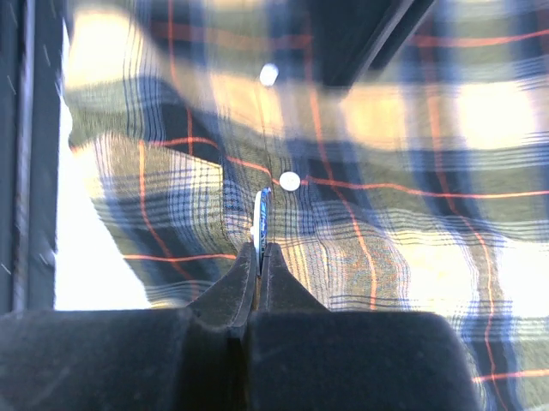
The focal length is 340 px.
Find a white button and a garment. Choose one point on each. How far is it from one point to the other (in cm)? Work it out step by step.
White button: pixel (269, 72), depth ≈ 27.4 cm
Garment: pixel (418, 209), depth ≈ 25.1 cm
Gap across the image ≈ 15.8 cm
Depth gap = 27.4 − 25.1 = 2.3 cm
Total distance = √(gap across the image² + depth gap²) = √(15.8² + 2.3²) = 16.0 cm
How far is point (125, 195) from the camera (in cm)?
17.7
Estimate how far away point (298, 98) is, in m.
0.273
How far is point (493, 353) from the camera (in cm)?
21.9
